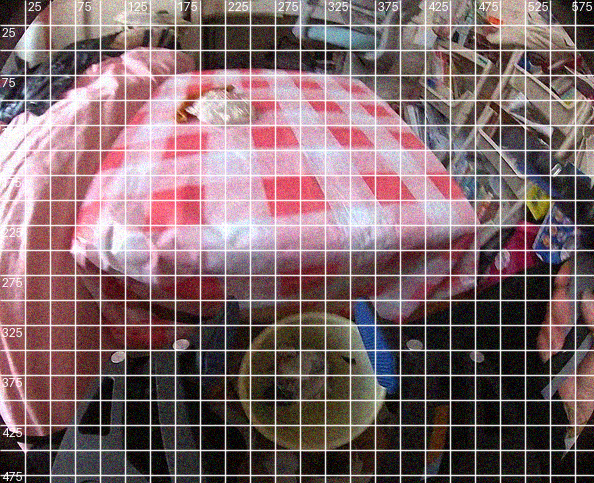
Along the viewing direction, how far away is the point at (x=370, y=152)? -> The point at (x=370, y=152) is at a depth of 281 mm.
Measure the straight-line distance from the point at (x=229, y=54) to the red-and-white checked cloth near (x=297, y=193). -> The 3D distance between the point at (x=229, y=54) and the red-and-white checked cloth near (x=297, y=193) comes to 1656 mm.
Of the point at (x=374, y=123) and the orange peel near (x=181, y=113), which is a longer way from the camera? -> Ranking the point at (x=374, y=123) and the orange peel near (x=181, y=113) by depth, the farther comes out as the point at (x=374, y=123).
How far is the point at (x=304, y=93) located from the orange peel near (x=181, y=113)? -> The direct distance between the point at (x=304, y=93) and the orange peel near (x=181, y=113) works out to 236 mm.
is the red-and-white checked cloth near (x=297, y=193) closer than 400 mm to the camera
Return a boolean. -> true
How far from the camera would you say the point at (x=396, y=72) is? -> The point at (x=396, y=72) is at a depth of 754 mm.
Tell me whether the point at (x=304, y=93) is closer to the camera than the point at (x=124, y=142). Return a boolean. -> false
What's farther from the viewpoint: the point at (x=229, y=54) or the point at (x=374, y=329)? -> Measured from the camera, the farther of the point at (x=229, y=54) and the point at (x=374, y=329) is the point at (x=229, y=54).
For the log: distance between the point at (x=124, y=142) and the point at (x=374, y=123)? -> Taking depth into account, the point at (x=124, y=142) and the point at (x=374, y=123) are 397 mm apart.
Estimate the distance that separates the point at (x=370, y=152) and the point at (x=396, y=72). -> A straight line from the point at (x=370, y=152) to the point at (x=396, y=72) would be 880 mm long.
